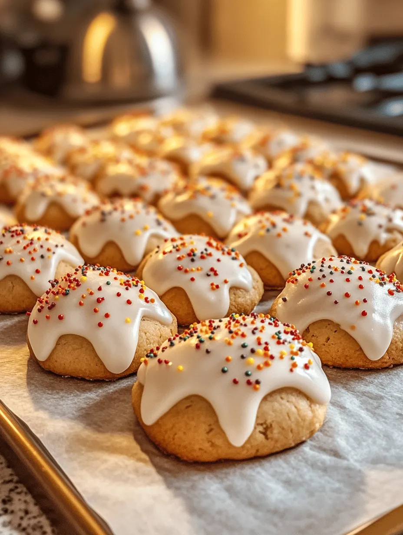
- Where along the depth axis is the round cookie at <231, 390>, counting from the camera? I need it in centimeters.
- Around 27.9 cm.
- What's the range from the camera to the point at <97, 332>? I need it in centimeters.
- The point at <97, 332> sits about 31.6 cm away.
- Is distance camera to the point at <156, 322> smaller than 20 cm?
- No.
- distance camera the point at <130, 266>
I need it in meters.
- The point at <130, 266> sits about 0.403 m away.
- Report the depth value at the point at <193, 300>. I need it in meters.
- That's 0.347 m.
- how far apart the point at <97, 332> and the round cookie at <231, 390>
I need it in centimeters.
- roughly 5.6 cm
